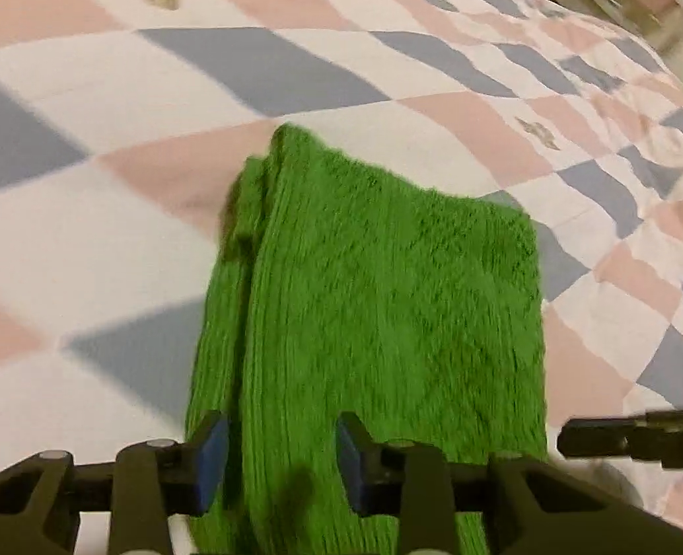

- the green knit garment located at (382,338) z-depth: 10.1 inches
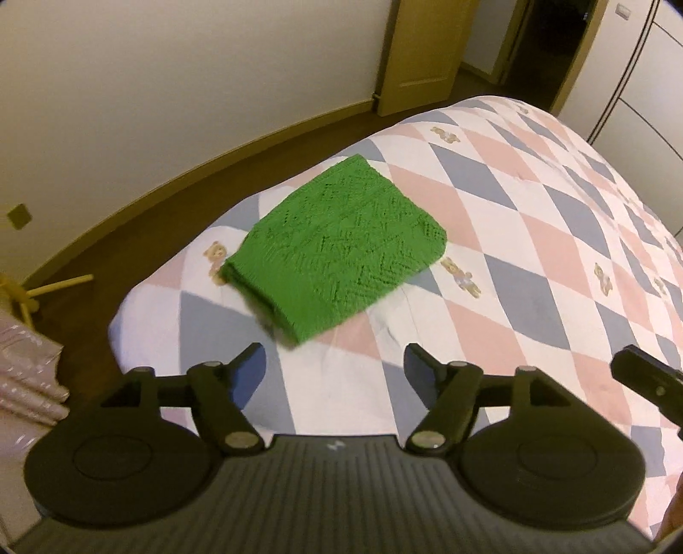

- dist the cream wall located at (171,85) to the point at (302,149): 28.3 inches
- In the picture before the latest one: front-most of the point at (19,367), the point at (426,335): The point at (19,367)
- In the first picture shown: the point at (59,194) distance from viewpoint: 10.2 inches
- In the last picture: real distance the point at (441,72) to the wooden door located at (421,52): 12.9 inches
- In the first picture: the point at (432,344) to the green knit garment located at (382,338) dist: 1.2 inches
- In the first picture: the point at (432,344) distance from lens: 10.5 inches
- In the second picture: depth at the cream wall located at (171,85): 34.0 inches
